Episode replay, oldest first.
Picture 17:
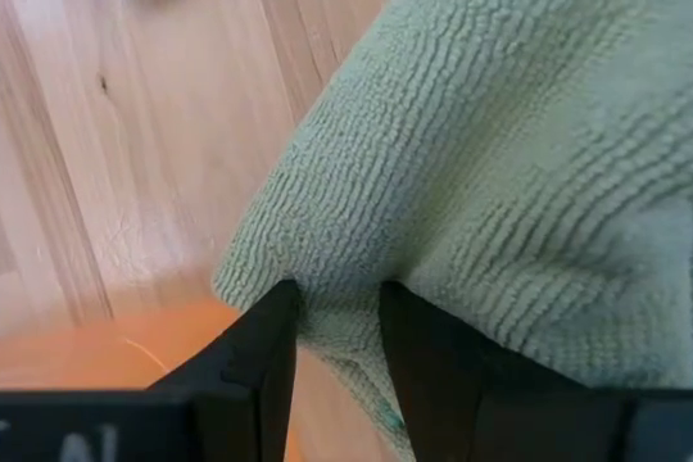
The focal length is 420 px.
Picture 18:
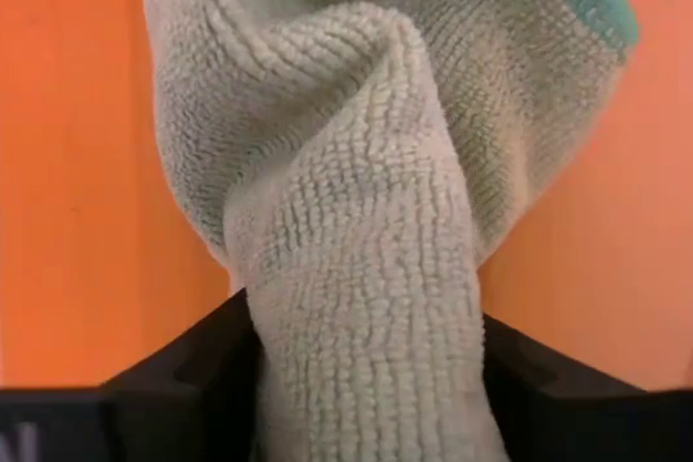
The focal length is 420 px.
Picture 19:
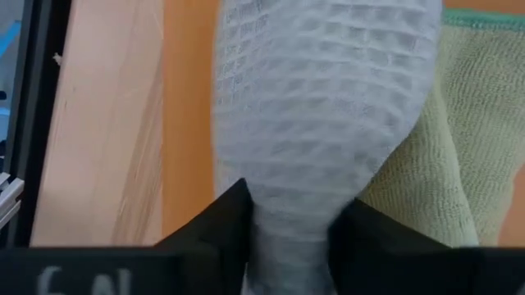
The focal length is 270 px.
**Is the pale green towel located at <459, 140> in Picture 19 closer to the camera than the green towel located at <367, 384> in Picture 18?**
no

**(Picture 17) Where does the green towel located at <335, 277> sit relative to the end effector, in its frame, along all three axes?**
left by 4 millimeters / up by 9 millimeters / back by 3 millimeters

